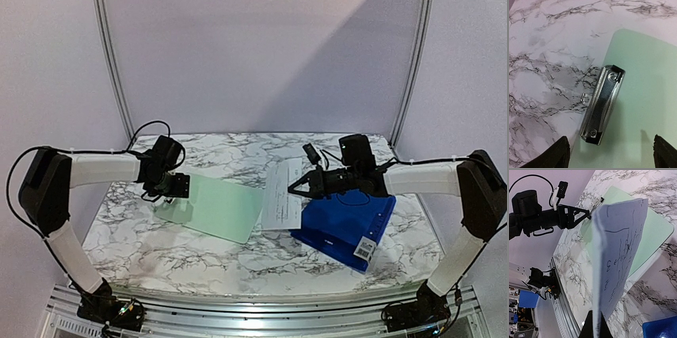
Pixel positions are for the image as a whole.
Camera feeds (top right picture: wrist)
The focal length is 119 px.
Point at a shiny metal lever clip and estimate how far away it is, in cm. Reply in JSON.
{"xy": [602, 105], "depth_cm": 13.8}
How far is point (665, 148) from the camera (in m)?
0.071
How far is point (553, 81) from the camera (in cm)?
15.5
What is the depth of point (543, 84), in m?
0.155
